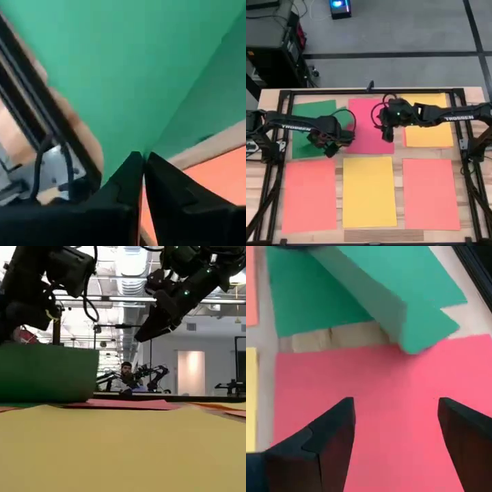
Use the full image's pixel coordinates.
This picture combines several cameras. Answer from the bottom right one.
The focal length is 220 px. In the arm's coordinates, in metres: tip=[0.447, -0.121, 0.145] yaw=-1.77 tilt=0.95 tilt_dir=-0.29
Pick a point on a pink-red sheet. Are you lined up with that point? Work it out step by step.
Pink-red sheet: pixel (393, 403)
Where the gripper would land if it went straight down: (369, 464)
Error right in the image ~ 0.027 m
Error up in the image ~ 0.070 m
Image right, in the arm's axes = (cos(yaw), sin(yaw)) = (cos(-1.77), sin(-1.77)) = (-0.198, -0.980)
Image up, in the arm's axes = (-sin(yaw), cos(yaw)) = (0.980, -0.198)
Move = error right * image right + error up * image up = 0.027 * (-0.198, -0.980) + 0.070 * (0.980, -0.198) = (0.063, -0.040) m
Target = tip + move = (0.447, -0.121) + (0.063, -0.040) = (0.510, -0.161) m
Length of the move = sqrt(0.063**2 + (-0.040)**2) = 0.075 m
Lined up (within 0.02 m)? 0.075 >= 0.02, so no
